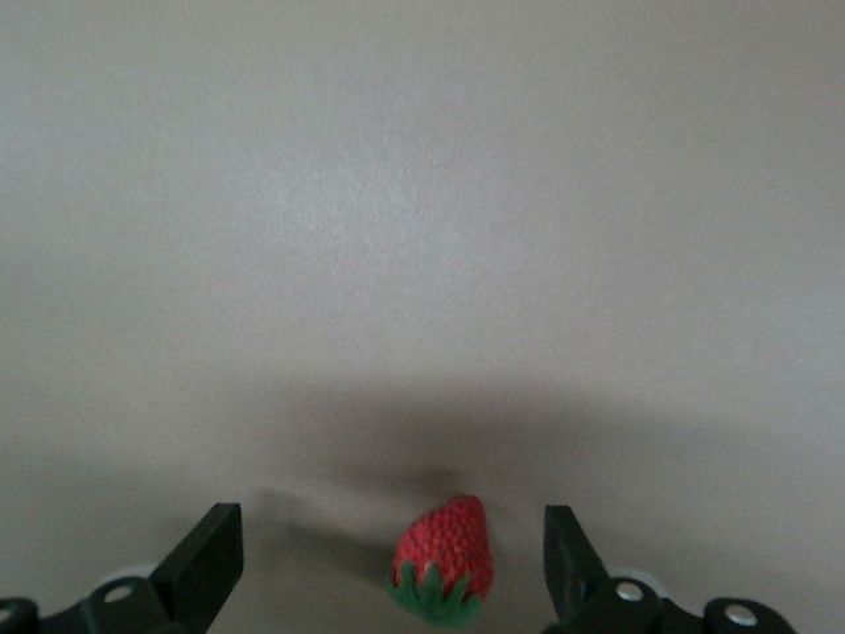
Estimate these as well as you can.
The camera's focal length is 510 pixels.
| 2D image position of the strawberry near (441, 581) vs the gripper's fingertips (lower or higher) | Lower |
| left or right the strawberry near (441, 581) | Right |
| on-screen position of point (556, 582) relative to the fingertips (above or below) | Below |
